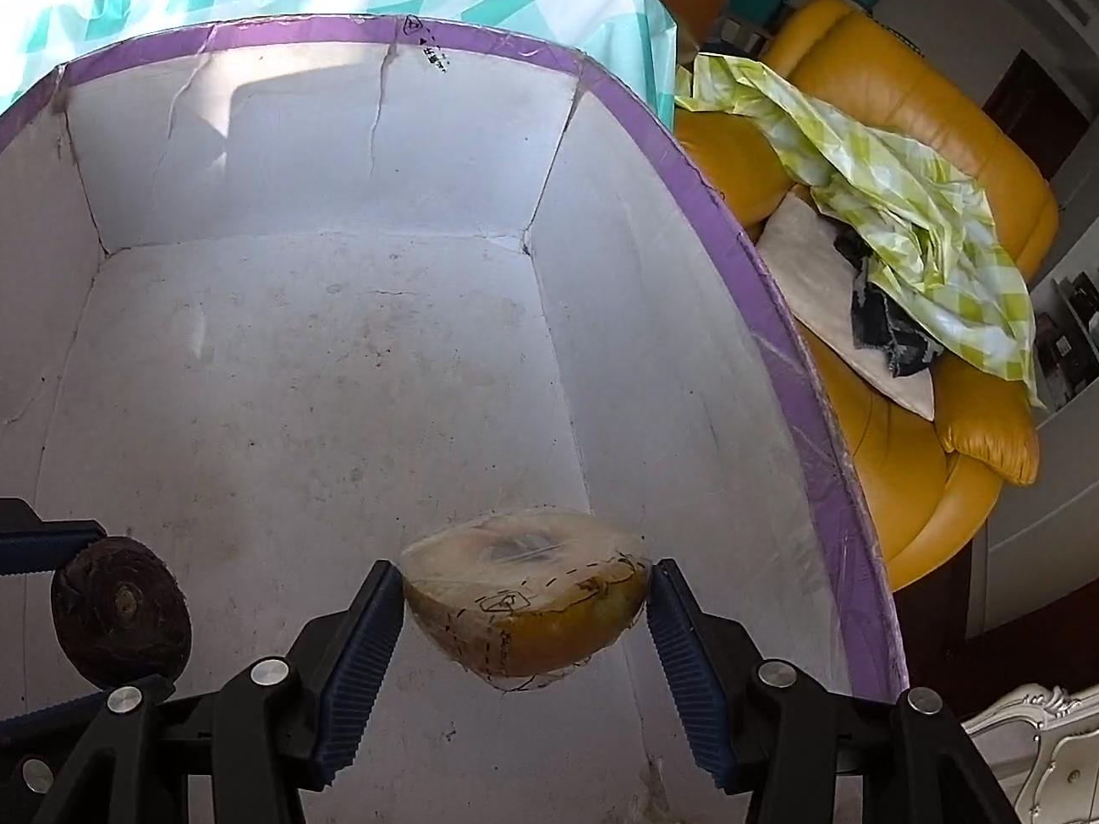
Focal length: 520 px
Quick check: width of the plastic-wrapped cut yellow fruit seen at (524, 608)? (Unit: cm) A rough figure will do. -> 5 cm
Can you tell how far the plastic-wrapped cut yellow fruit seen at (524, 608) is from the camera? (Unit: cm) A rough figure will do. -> 10 cm
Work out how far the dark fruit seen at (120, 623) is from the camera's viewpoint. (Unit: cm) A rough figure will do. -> 9 cm
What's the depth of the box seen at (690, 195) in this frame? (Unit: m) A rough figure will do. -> 0.15 m
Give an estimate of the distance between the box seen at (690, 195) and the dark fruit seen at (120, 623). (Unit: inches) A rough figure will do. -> 8 in
